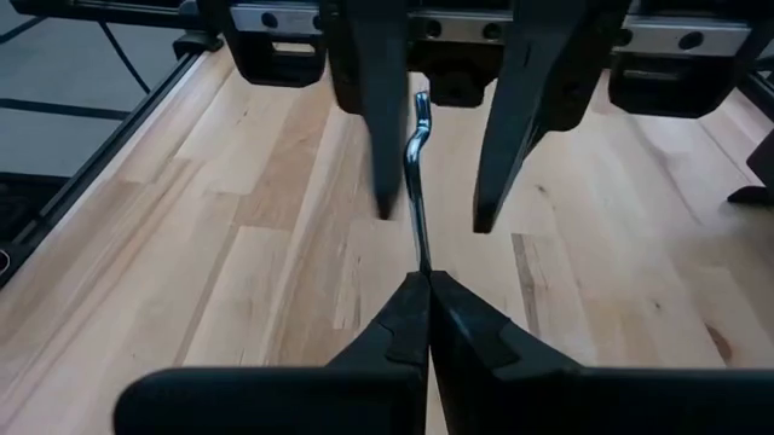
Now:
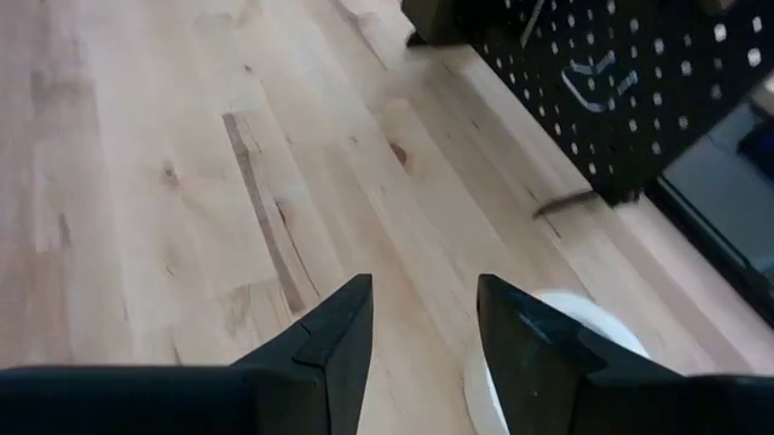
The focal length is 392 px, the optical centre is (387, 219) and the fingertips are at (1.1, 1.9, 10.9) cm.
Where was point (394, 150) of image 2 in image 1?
[713, 336]
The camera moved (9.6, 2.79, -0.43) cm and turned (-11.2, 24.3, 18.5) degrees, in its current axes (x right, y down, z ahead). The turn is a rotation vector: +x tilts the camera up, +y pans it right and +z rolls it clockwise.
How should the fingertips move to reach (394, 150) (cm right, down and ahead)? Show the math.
In image 1: (713, 336)
Lens distortion: small
Corrected for the turn = (713, 336) rotated by (11.2, -24.3, -18.5) degrees = (499, 180)
Shift in x = 499 - 394 = 105 px
Pixels from centre = 499 - 387 = 112 px
Depth = (focal length × move right - pixels from centre × move ahead) / shift = (392 × 9.6 - 112 × (-0.43)) / 105 = (3763.2 - (-48.16)) / 105 = 3811.36 / 105 = 36.3 cm
Right of the camera = (x - centre x) × depth / focal length = (394 - 387) × 36.3 / 392 = 0.6 cm
Down from the camera = (y - centre y) × depth / focal length = (150 - 219) × 36.3 / 392 = -6.4 cm
From the fingertips = (right, down, depth) - fingertips = (0.6, -6.4, 36.3) - (1.1, 1.9, 10.9) = (-0.5, -8.3, 25.4) cm
Would closing now pinch that exact spot? no
